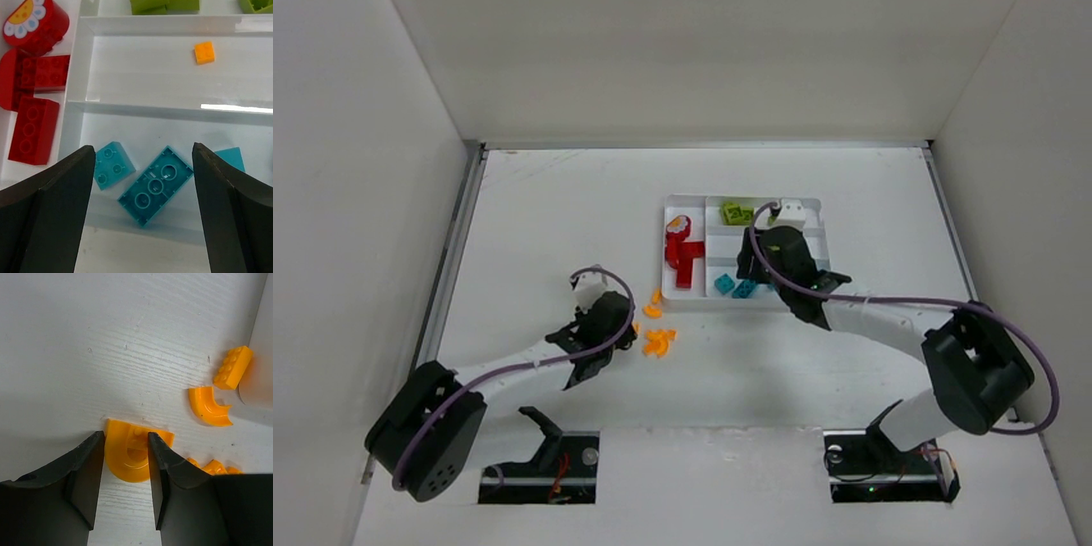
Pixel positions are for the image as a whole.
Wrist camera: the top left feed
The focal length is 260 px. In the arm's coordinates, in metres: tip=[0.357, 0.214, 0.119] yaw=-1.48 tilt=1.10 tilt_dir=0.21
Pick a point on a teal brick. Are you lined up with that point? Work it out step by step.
Teal brick: pixel (157, 186)
Going straight down, the gripper lands at: (165, 157)
Offset right in the image ≈ -0.008 m
Offset up in the image ≈ -0.023 m
Image right, in the arm's axes = (cos(yaw), sin(yaw)) = (cos(-1.48), sin(-1.48)) = (0.091, -0.996)
Image up, in the arm's axes = (-sin(yaw), cos(yaw)) = (0.996, 0.091)
Move = offset right × image right + offset up × image up = -0.008 × (0.091, -0.996) + (-0.023) × (0.996, 0.091) = (-0.024, 0.006) m
Goal = tip + move = (0.357, 0.214) + (-0.024, 0.006) = (0.333, 0.220) m
Length of the move = √((-0.024)² + 0.006²) = 0.025 m
Lined up (within 0.02 m)? 0.025 ≥ 0.02, so no
